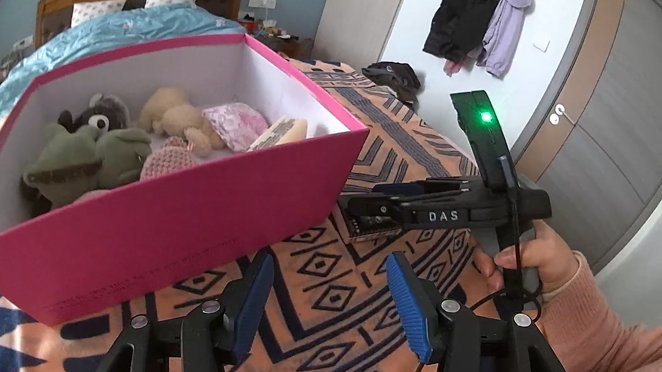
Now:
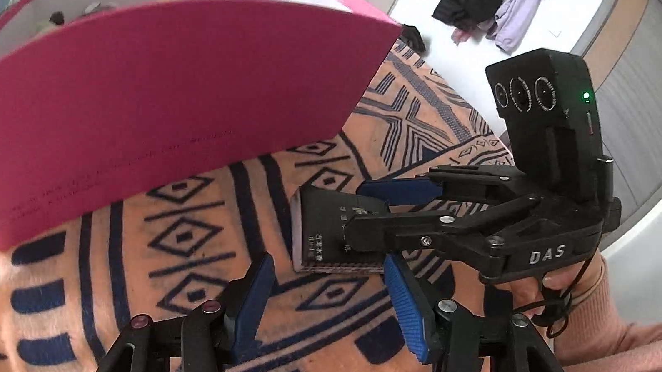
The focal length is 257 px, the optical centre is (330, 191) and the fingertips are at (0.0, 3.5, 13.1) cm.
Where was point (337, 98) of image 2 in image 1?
[319, 197]
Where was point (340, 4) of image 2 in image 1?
[316, 104]
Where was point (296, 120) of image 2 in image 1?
[287, 221]
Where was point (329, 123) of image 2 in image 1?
[318, 214]
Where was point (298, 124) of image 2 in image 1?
[290, 223]
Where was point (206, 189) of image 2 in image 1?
[220, 281]
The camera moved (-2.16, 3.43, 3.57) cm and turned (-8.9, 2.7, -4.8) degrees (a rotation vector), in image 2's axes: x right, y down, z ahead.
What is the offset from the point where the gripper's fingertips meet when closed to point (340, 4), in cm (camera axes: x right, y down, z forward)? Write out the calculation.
Same point in image 1: (316, 104)
Lens distortion: too large to triangulate
Estimated depth ≈ 15.9 cm
Right of the camera ≈ 0.7 cm
Down from the camera ≈ -14.3 cm
Offset = (right, down, depth) − fingertips = (0.7, -14.3, 15.9) − (0.0, 3.5, 13.1) = (0.7, -17.8, 2.8) cm
Would the fingertips close on that exact spot? no
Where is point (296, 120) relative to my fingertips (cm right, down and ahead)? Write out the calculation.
Same point in image 1: (287, 221)
Lens distortion: small
With the camera's turn undone = (287, 221) rotated by (8.9, -2.7, 4.8) degrees = (274, 177)
Disparity in y = 177 − 120 = 57 px
Pixels from centre = 177 − 191 = -14 px
Depth = (focal length × move down − pixels from centre × move ahead) ÷ disparity = (257 × 3.43 − (-14) × 3.57) ÷ 57 = (881.51 − (-49.98)) ÷ 57 = 931.49 ÷ 57 = 16.3 cm
Right of the camera ≈ -2.3 cm
Down from the camera ≈ -4.7 cm
Offset = (right, down, depth) − fingertips = (-2.3, -4.7, 16.3) − (0.0, 3.5, 13.1) = (-2.3, -8.2, 3.2) cm
Would the fingertips close on that exact spot? no
